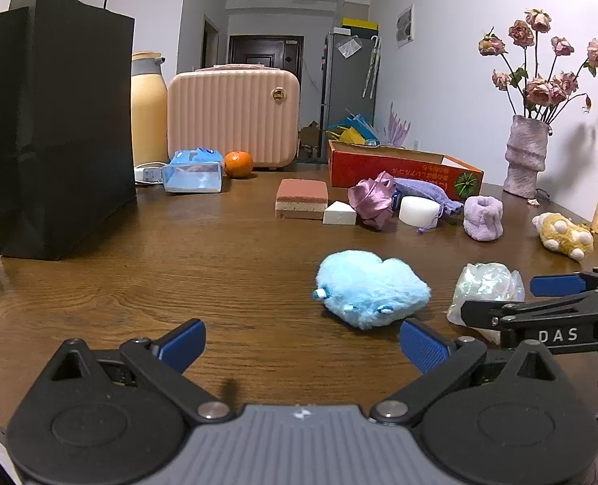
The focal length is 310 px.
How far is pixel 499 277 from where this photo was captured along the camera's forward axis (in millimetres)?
191

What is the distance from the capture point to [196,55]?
9.291 ft

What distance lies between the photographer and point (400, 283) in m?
0.213

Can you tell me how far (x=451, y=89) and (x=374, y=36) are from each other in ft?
5.871

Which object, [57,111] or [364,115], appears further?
[364,115]

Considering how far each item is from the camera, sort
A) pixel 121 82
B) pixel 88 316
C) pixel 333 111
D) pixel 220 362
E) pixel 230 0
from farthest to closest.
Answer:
1. pixel 230 0
2. pixel 333 111
3. pixel 121 82
4. pixel 88 316
5. pixel 220 362

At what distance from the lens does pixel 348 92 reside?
293.8 centimetres

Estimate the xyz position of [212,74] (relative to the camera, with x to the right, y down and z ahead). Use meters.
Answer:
(-0.192, -0.369, 0.580)

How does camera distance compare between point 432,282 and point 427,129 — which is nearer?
point 432,282

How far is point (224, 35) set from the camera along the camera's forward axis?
12.510 ft

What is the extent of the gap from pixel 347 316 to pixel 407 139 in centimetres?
227.6

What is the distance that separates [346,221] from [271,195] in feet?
0.540

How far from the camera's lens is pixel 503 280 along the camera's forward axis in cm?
18.8

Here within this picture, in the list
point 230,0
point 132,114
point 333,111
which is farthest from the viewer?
point 230,0

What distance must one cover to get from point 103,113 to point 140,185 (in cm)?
22.5

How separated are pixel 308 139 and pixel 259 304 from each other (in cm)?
454.4

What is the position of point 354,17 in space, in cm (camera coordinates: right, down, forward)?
(69.5, -287.8, 307.7)

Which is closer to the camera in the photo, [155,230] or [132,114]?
[155,230]

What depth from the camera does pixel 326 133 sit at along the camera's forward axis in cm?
301.4

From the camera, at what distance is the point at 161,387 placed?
0.219 feet

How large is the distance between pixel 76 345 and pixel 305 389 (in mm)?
128

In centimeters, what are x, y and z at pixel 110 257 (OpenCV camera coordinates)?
(-20.7, 1.6, 29.0)

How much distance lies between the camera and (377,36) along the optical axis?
267.0 cm
